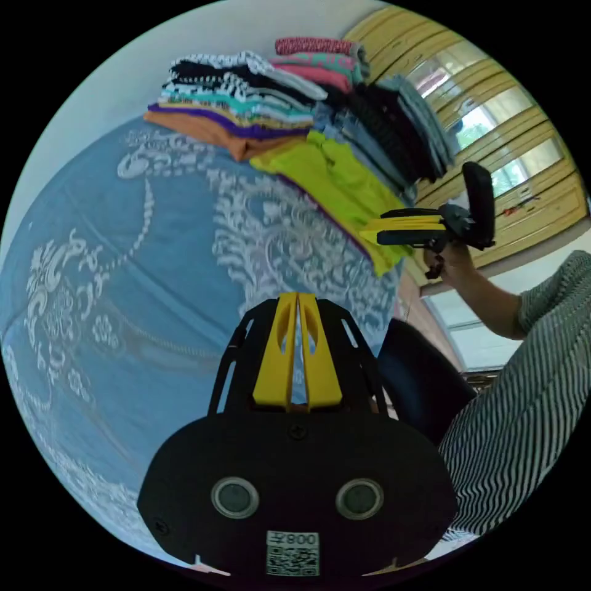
front-most of the point at 148,328, the point at 201,200: point at 148,328
more remote of the point at 306,266 and the point at 361,191: point at 361,191
range to the point at 335,397 (m): 0.062
the point at 295,186 / the point at 314,252 distance (m): 0.200
distance camera to the point at 295,186 (m): 0.392
